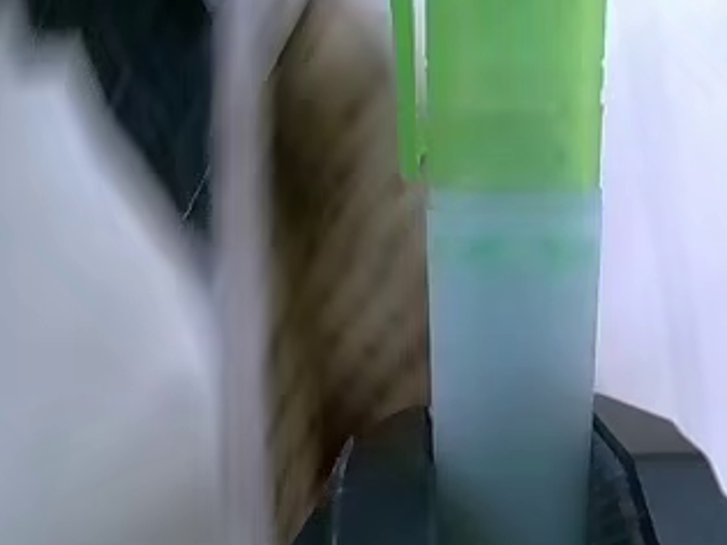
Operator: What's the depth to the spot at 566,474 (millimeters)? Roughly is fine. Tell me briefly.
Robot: It's roughly 82 millimetres from the lens.
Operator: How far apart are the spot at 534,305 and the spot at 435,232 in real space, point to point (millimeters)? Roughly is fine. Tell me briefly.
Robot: Approximately 11 millimetres.
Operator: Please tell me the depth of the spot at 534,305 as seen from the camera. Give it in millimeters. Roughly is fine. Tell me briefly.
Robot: Roughly 80 millimetres.
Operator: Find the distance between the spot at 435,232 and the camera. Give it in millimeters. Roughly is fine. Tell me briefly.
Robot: Maybe 80 millimetres.
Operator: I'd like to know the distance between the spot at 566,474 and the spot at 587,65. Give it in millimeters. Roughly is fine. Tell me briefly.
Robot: 37 millimetres
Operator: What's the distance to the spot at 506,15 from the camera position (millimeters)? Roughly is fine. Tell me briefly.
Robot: 76 millimetres or so.
